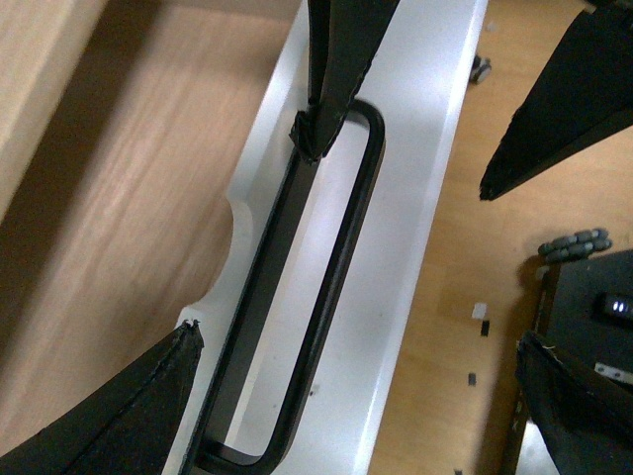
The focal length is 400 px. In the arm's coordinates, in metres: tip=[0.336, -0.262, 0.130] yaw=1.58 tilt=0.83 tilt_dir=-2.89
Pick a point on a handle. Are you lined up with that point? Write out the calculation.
Handle: pixel (333, 287)
Spot straight below the gripper: (395, 347)
Error right in the image ≈ -0.015 m
Error up in the image ≈ 0.019 m
Image right, in the arm's axes = (cos(yaw), sin(yaw)) = (cos(1.58), sin(1.58)) = (-0.009, 1.000)
Image up, in the arm's axes = (-sin(yaw), cos(yaw)) = (-1.000, -0.009)
Move = error right · image right + error up · image up = -0.015 · (-0.009, 1.000) + 0.019 · (-1.000, -0.009) = (-0.019, -0.015) m
Target = tip + move = (0.336, -0.262) + (-0.019, -0.015) = (0.317, -0.277) m
Distance to move = √((-0.019)² + (-0.015)²) = 0.024 m
Lined up (within 0.02 m)? 0.024 ≥ 0.02, so no
